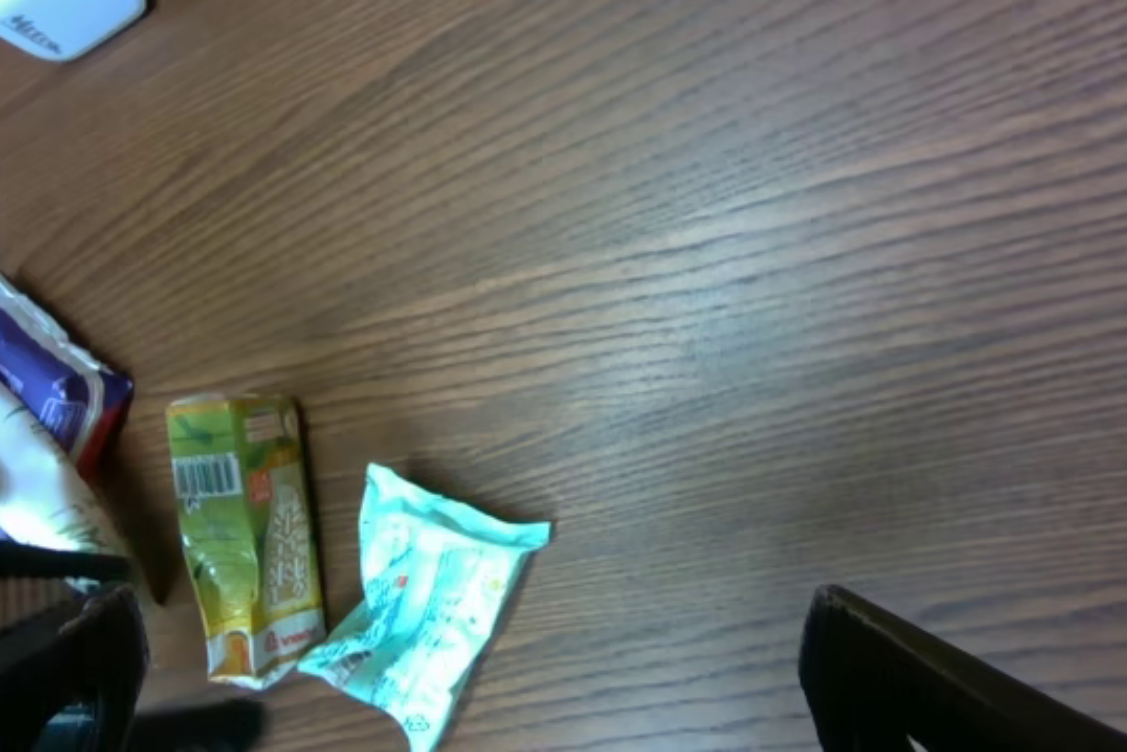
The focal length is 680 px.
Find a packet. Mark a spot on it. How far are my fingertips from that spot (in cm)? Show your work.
Where the fingertips would meet: at (467, 621), depth ~ 9.5 cm
Packet: at (440, 551), depth ~ 29.6 cm
Ahead = object depth - fingertip depth = 29.6 - 9.5 = 20.1 cm
Right of the fingertips ~ -1.2 cm
Down from the fingertips ~ 4.4 cm
Distance = sqrt(ahead**2 + right**2 + down**2) = sqrt(20.1**2 + (-1.2)**2 + 4.4**2) = 20.6 cm
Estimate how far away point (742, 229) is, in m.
0.271
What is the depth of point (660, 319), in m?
0.285
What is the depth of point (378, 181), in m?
0.336
